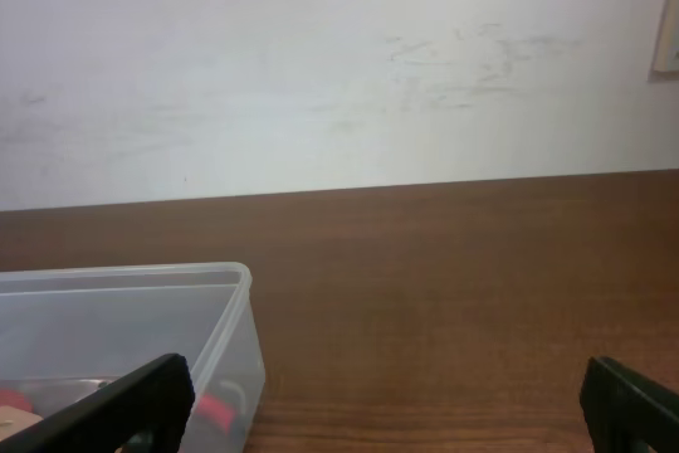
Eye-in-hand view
### From fingertips to the container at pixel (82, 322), what's the distance? Answer in a sentence.
The distance from the fingertips to the container is 31.7 centimeters.

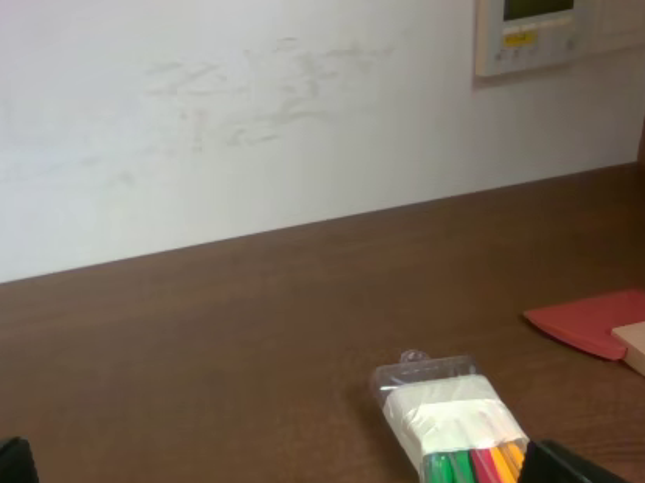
### From fingertips to the orange-bladed scraper, what's the distance? Answer in a sentence.
The distance from the fingertips to the orange-bladed scraper is 37.0 centimeters.

